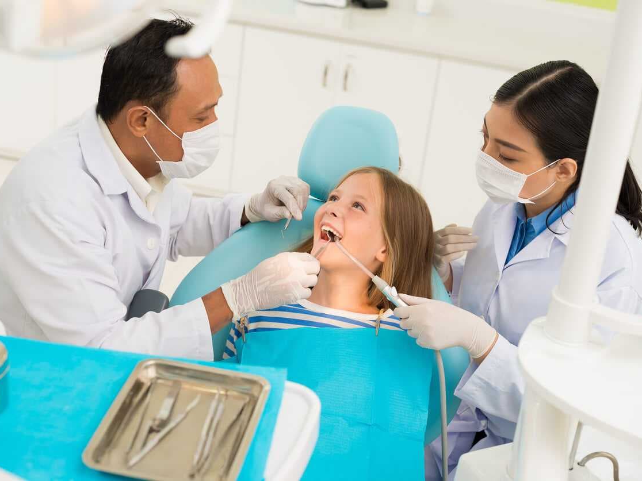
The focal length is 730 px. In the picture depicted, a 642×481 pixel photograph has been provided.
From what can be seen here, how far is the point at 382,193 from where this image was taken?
6.07 feet

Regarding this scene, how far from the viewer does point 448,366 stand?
1679 millimetres

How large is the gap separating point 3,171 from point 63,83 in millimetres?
598

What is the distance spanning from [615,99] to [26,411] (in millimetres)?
781

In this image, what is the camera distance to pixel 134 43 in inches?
65.9

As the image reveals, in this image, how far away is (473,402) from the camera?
1.59 meters

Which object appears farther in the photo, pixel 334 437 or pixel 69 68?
pixel 69 68

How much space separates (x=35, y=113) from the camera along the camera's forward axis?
3.85 meters

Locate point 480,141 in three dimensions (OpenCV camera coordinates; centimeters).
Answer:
(73, -45, 336)

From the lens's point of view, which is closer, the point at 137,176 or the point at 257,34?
the point at 137,176

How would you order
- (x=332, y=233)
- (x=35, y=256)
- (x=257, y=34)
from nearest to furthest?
1. (x=35, y=256)
2. (x=332, y=233)
3. (x=257, y=34)

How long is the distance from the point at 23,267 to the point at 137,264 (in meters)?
0.31

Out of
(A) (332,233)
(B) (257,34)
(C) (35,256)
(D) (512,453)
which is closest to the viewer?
(D) (512,453)

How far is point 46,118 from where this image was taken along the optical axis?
385 centimetres

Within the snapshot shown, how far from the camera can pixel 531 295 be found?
68.3 inches

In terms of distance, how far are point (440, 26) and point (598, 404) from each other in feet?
10.2

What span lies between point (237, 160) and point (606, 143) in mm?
3033

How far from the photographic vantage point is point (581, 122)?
1.69 m

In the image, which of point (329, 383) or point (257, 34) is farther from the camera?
point (257, 34)

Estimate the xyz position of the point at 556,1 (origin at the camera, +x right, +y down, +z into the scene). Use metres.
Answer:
(1.18, -1.20, 3.66)

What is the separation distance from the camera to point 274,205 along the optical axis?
1.92 m

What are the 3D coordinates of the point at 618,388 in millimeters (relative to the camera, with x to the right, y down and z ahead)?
(328, 163, 808)

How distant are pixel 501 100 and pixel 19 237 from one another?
114 cm
